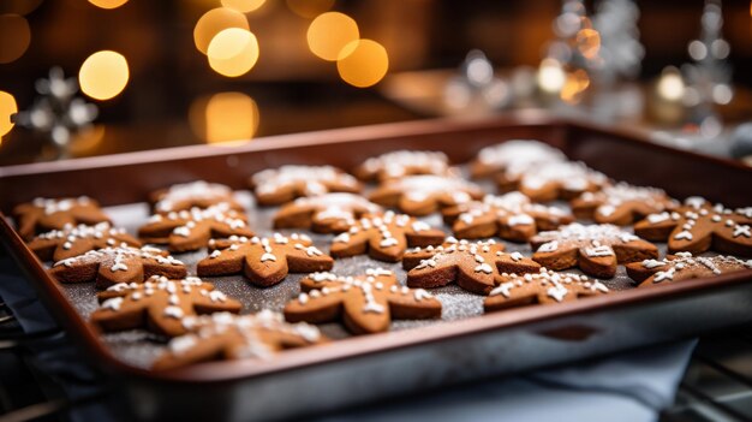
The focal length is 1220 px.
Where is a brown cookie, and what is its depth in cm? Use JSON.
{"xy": [236, 338], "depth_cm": 56.0}
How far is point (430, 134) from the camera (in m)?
0.83
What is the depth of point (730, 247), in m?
0.68
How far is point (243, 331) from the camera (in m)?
0.56
